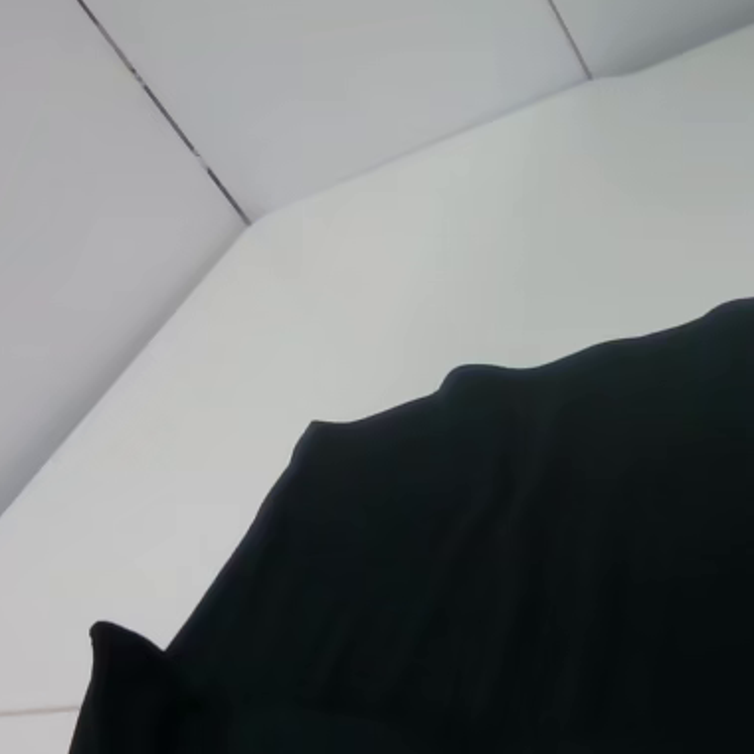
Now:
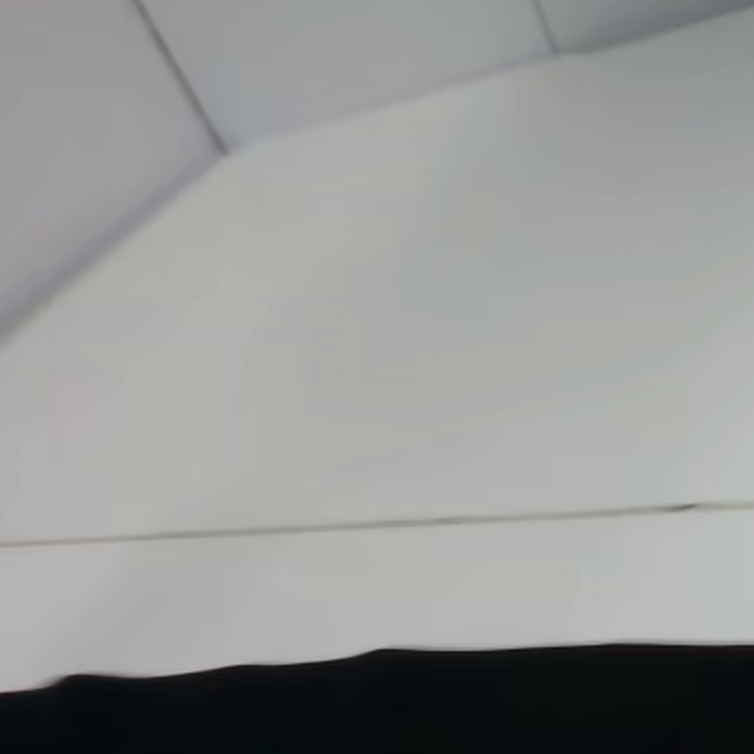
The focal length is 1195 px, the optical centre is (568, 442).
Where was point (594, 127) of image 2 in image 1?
[651, 157]
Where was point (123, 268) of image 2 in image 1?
[162, 363]
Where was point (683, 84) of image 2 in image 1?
[742, 97]
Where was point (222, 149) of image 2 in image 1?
[246, 219]
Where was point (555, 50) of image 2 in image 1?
[588, 75]
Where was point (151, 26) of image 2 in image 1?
[158, 103]
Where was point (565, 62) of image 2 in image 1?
[601, 86]
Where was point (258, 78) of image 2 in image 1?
[276, 142]
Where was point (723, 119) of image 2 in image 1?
out of view
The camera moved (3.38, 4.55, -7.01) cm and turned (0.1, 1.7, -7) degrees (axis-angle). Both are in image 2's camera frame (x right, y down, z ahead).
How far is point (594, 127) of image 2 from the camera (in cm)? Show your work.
In image 1: (651, 157)
Lens distortion: small
With the camera's turn undone = (651, 157) rotated by (-0.1, -1.7, 7) degrees = (649, 170)
Parallax in x = 649 - 594 = 55 px
Pixels from centre = 649 - 568 = 81 px
Depth = (focal length * move right - pixels from centre * move ahead) / parallax = (1195 * 3.38 - 81 * (-7.01)) / 55 = (4039.1 - (-567.81)) / 55 = 4606.91 / 55 = 83.8 cm
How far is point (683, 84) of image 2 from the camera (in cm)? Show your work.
In image 1: (742, 97)
Lens distortion: small
With the camera's turn undone = (742, 97) rotated by (-0.1, -1.7, 7) degrees = (746, 122)
Parallax in x = 746 - 683 = 63 px
Pixels from centre = 746 - 568 = 178 px
Depth = (focal length * move right - pixels from centre * move ahead) / parallax = (1195 * 3.38 - 178 * (-7.01)) / 63 = (4039.1 - (-1247.78)) / 63 = 5286.88 / 63 = 83.9 cm
